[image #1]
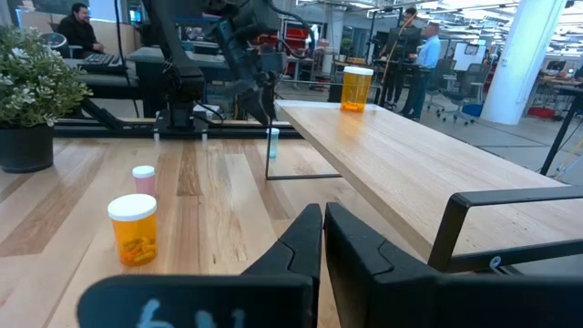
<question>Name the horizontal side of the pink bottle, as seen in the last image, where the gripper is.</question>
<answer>right</answer>
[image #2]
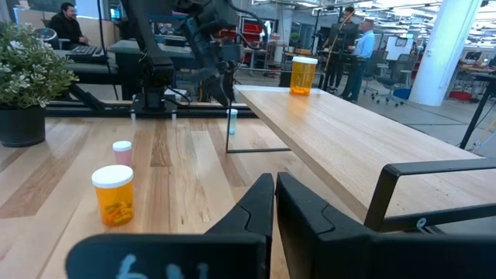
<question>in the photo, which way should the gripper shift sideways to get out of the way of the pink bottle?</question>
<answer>right</answer>
